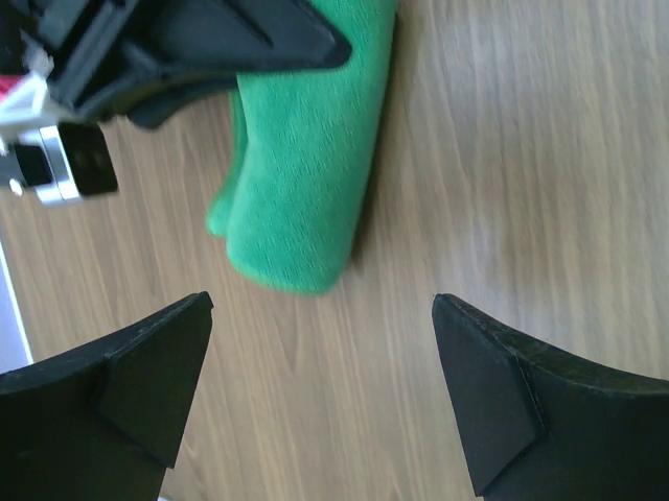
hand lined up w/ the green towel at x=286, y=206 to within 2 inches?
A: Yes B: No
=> A
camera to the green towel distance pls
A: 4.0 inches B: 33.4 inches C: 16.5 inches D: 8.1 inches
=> D
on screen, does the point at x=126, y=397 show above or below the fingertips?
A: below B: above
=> A
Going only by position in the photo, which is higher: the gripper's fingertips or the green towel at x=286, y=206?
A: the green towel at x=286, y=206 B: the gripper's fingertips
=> A
